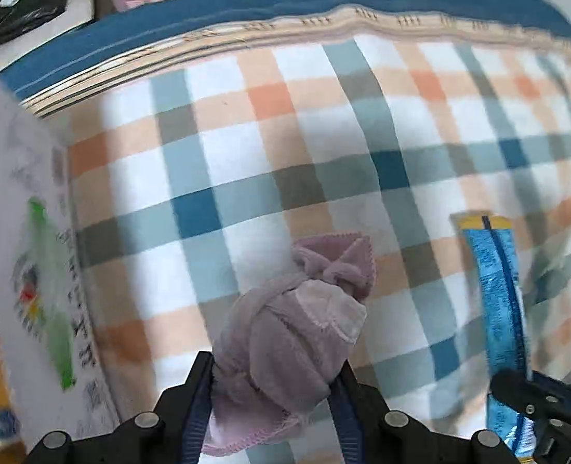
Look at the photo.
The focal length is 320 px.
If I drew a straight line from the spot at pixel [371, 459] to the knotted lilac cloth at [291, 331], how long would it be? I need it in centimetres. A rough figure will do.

Approximately 5 centimeters.

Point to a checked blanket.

[370, 129]

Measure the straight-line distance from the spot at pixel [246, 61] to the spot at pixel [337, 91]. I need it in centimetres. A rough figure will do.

I'd say 8 centimeters.

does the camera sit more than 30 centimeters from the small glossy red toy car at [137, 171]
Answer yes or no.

I don't see a small glossy red toy car.

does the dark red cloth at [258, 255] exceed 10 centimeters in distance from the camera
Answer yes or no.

I don't see a dark red cloth.

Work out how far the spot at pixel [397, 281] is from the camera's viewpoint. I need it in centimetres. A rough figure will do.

Looks like 21 centimeters.

